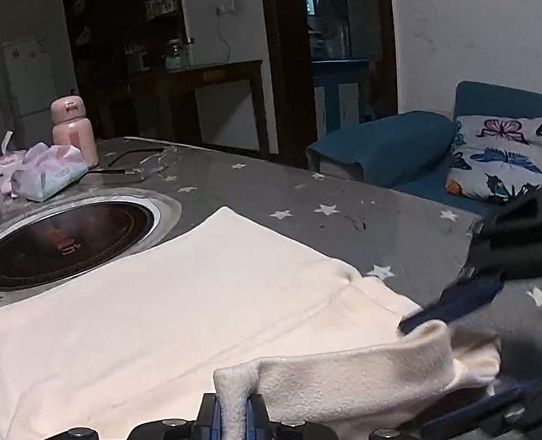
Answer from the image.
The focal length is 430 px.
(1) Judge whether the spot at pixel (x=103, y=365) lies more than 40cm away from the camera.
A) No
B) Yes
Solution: A
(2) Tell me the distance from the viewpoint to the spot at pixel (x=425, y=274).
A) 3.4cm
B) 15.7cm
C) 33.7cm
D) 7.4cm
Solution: C
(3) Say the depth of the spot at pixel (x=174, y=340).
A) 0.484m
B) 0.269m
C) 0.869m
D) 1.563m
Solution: B
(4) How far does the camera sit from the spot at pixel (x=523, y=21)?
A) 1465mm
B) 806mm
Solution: A
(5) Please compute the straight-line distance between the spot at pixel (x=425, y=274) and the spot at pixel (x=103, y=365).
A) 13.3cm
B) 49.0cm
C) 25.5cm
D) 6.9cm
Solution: C
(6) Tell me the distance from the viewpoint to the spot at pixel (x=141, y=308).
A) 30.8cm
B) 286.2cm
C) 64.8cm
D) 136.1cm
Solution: A
